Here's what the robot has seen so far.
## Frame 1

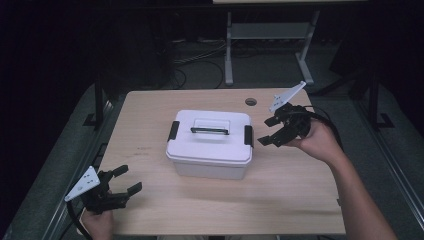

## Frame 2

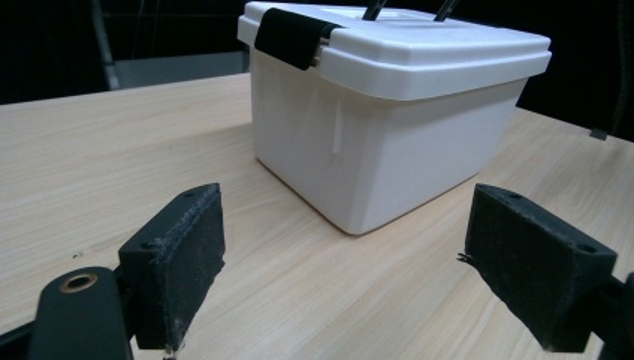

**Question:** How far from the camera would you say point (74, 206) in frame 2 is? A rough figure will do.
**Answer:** 26 centimeters

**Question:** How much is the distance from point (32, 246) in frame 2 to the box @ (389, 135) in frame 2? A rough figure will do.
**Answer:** 25 centimeters

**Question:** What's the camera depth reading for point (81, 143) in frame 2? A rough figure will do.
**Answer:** 34 centimeters

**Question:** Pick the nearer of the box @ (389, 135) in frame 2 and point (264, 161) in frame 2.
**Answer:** The box @ (389, 135) in frame 2

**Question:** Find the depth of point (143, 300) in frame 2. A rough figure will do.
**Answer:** 6 centimeters

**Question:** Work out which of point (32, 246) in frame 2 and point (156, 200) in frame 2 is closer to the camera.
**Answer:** Point (32, 246) in frame 2

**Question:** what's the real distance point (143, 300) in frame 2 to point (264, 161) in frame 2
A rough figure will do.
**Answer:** 27 centimeters

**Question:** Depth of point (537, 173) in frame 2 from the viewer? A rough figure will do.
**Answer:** 39 centimeters

